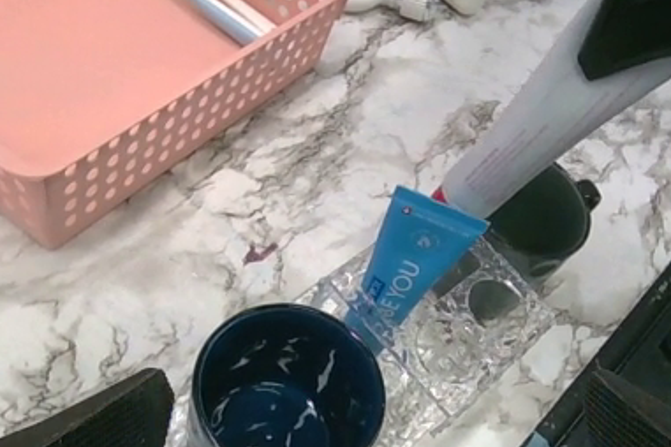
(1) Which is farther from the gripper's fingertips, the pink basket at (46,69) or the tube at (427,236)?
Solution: the pink basket
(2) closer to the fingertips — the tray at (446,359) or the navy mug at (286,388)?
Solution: the tray
